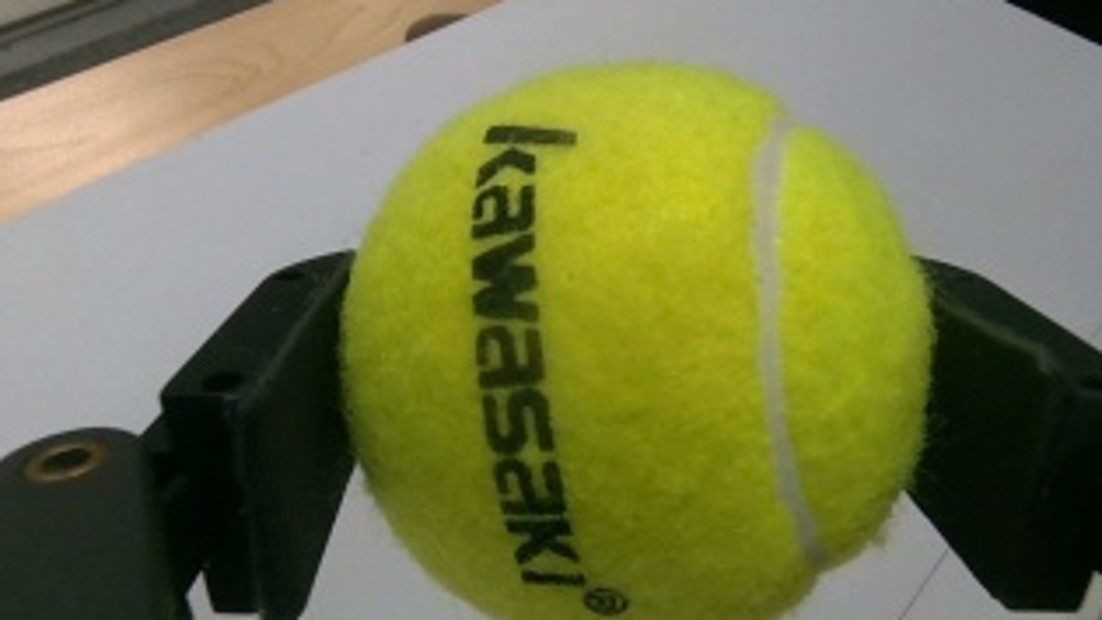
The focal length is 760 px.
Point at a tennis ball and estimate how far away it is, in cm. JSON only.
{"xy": [634, 338], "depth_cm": 7.1}
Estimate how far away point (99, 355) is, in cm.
23.6
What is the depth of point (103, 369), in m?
0.233
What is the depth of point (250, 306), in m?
0.092
